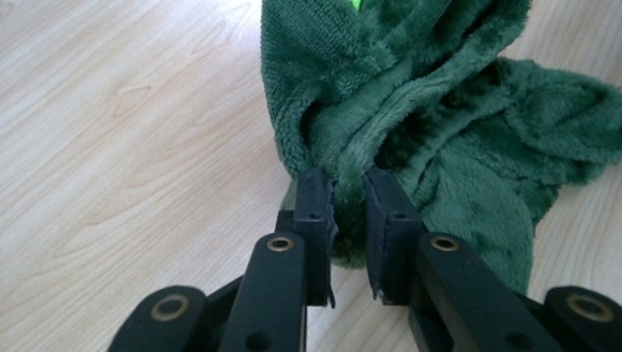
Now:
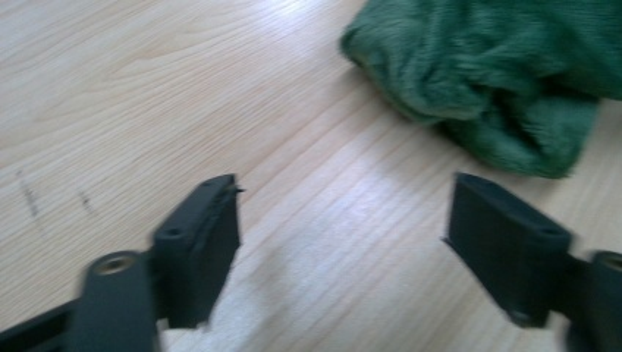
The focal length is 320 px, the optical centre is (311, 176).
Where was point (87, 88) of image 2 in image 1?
[36, 269]
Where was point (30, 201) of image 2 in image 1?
out of view
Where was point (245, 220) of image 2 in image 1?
out of view
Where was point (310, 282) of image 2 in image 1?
out of view
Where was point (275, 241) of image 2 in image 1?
out of view
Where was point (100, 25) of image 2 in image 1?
[42, 187]
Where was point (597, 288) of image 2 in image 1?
on the gripper
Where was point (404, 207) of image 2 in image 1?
out of view
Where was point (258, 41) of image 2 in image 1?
[204, 190]
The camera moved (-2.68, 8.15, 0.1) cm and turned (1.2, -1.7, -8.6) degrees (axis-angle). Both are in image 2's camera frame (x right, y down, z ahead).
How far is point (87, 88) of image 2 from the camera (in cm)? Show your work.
Match in image 1: (36, 269)
Lens distortion: small
Corrected for the turn = (36, 269) rotated by (-1.2, 1.7, 8.6) degrees = (40, 233)
Parallax in y = 233 - 88 = 145 px
Pixels from centre = 233 - 176 = 57 px
Depth = (focal length * move down - pixels from centre * move ahead) / parallax = (320 * 8.15 - 57 * 0.1) / 145 = (2608 - 5.7) / 145 = 2602.3 / 145 = 17.9 cm
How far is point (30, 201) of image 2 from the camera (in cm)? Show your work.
Match in image 1: out of view, so can't triangulate
Depth by eye: about 14.9 cm
